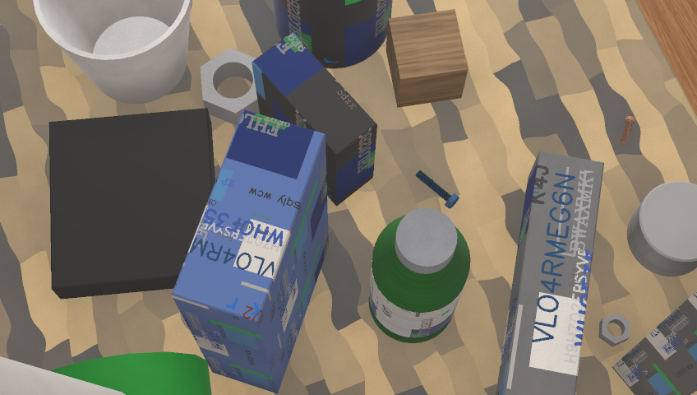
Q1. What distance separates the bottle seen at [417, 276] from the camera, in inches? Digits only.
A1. 22.7

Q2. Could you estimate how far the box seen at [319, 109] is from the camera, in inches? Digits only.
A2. 24.8

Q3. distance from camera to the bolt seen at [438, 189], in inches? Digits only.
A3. 27.4

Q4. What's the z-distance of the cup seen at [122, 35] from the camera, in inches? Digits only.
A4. 28.9

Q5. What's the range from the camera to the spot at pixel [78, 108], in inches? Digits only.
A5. 28.4

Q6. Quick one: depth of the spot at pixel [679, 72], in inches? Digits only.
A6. 66.3

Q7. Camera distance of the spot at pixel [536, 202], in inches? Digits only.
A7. 25.8

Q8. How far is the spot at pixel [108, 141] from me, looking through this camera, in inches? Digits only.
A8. 27.0

